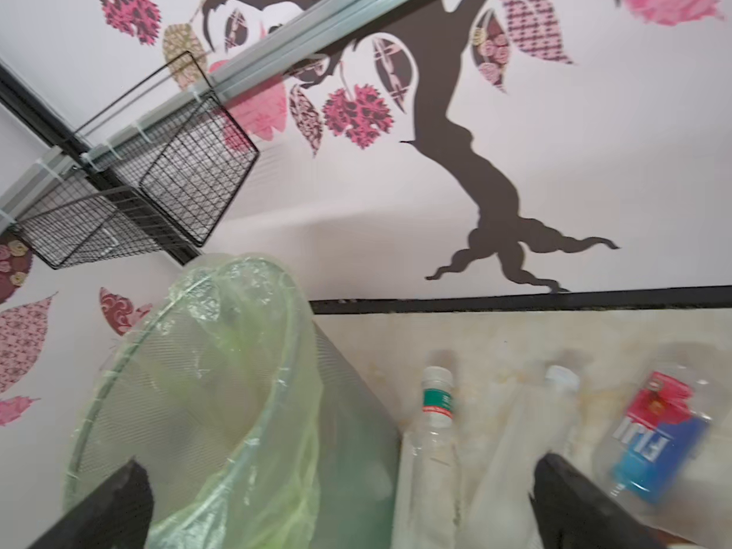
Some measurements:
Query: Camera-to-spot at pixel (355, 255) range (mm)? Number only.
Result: 664
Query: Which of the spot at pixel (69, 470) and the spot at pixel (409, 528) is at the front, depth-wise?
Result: spot at pixel (69, 470)
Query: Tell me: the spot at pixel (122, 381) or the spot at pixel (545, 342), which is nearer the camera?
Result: spot at pixel (122, 381)
